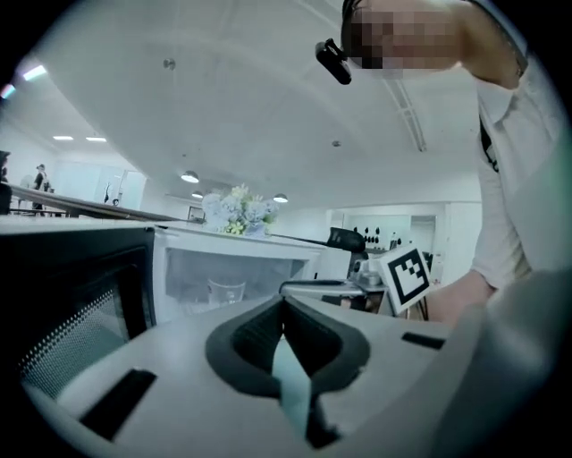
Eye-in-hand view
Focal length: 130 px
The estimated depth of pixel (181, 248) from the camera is 0.6 ft.
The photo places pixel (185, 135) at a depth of 8.8 ft.
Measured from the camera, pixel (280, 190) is 20.4 ft away.
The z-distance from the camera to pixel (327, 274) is 1.1 ft.
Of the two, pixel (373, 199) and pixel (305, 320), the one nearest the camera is pixel (305, 320).
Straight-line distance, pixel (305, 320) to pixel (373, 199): 13.0 ft.
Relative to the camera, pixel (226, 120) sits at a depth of 8.2 ft.
